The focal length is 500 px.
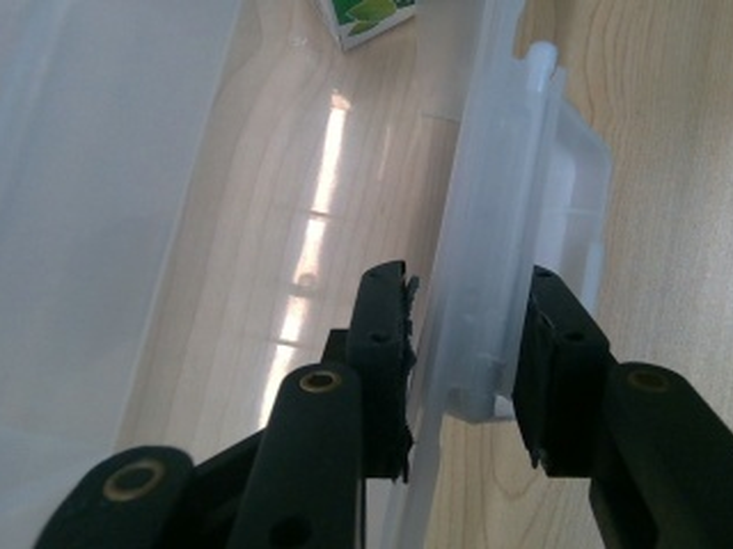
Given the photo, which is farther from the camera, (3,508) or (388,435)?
(3,508)

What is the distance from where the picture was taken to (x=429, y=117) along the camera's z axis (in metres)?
0.183

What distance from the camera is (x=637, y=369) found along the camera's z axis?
0.068 m

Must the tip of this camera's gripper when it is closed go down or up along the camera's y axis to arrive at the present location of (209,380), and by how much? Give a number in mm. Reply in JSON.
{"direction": "down", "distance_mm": 30}

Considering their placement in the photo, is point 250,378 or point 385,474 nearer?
point 385,474

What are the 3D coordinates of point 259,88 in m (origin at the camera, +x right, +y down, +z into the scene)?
(-0.040, -0.071, 0.192)

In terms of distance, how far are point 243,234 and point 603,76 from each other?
5.71 inches

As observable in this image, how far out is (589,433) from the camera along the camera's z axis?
2.80 inches

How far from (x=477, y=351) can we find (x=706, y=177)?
5.87 inches

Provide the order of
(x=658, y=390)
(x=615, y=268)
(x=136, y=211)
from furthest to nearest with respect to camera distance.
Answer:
(x=136, y=211) > (x=615, y=268) > (x=658, y=390)

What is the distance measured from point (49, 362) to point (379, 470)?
0.529 feet

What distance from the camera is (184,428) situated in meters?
0.179

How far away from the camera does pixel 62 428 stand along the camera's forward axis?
0.603 ft

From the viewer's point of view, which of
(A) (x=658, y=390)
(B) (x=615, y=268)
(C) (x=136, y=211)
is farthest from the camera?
(C) (x=136, y=211)

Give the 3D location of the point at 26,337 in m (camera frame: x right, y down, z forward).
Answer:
(-0.123, 0.023, 0.190)

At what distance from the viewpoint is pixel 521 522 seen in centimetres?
16.2

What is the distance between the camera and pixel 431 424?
7.6cm

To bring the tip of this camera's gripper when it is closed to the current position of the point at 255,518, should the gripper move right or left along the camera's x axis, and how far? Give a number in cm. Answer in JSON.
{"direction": "left", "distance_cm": 2.9}

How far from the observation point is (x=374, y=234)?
0.590ft

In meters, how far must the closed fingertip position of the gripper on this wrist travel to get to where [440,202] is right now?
0.075

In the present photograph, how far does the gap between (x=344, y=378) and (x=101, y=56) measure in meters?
0.191

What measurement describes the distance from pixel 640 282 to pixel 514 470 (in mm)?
78

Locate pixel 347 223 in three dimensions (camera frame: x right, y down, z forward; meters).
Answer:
(-0.007, -0.019, 0.181)

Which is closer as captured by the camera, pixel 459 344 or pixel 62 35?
pixel 459 344

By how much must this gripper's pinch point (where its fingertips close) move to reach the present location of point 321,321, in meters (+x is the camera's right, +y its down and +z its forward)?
(-0.034, 0.009, 0.066)

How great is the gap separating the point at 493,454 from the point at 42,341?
0.166 metres

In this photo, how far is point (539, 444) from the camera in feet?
0.241
